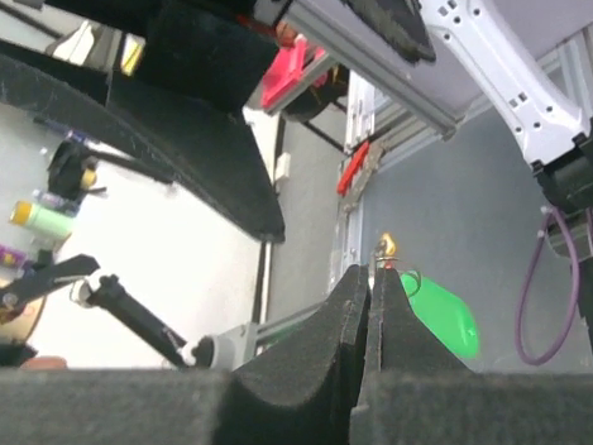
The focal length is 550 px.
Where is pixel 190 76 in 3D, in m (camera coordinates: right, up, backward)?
(-0.043, 0.061, -0.237)

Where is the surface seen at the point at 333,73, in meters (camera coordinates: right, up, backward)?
(0.096, 0.376, -1.386)

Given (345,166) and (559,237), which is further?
(345,166)

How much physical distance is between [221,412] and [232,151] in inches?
7.93

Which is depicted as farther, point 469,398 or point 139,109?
point 139,109

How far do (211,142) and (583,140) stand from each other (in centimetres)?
38.2

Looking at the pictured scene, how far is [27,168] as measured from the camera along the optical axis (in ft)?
8.853

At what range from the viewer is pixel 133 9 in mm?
223

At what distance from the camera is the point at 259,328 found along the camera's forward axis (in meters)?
1.082

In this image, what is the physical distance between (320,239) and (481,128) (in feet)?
5.896

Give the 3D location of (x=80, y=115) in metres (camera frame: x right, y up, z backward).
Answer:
(-0.078, 0.039, -0.217)

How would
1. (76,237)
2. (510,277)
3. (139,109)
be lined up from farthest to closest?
(76,237)
(510,277)
(139,109)

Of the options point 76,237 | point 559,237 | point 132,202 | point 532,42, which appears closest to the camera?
point 559,237

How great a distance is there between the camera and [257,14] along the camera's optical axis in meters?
0.231

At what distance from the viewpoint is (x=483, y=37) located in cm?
45.8

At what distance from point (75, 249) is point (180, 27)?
7.905 feet

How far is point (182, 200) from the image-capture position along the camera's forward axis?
285.1 centimetres

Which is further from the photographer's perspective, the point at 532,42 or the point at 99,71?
the point at 532,42

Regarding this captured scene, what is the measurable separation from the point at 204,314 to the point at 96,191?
2.380 feet

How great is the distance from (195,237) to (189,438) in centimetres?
280.9

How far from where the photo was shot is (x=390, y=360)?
0.270ft

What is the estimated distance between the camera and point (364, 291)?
0.395ft

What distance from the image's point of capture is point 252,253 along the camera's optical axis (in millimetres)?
2957
